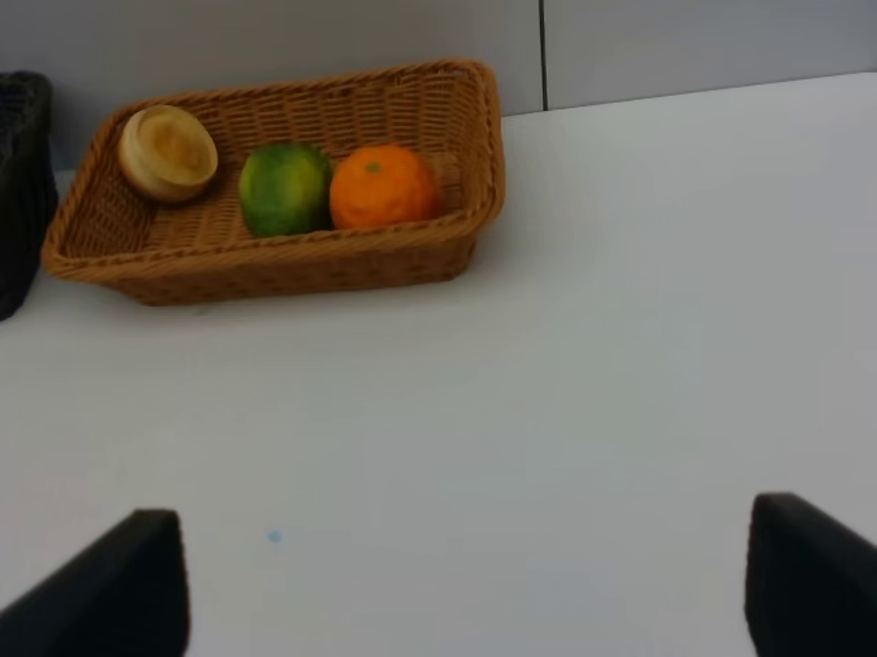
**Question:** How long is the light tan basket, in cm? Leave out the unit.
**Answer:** 30.2

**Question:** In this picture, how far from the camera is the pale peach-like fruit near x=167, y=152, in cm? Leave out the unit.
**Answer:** 60.5

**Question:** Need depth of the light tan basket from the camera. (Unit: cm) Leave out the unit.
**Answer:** 53.5

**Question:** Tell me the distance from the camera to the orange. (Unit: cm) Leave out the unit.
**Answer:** 52.4

